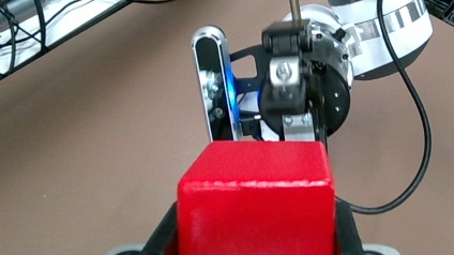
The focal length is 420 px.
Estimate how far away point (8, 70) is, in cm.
62.2
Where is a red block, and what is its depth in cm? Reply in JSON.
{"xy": [256, 239], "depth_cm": 13.3}
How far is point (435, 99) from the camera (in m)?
0.96
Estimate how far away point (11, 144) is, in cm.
53.5
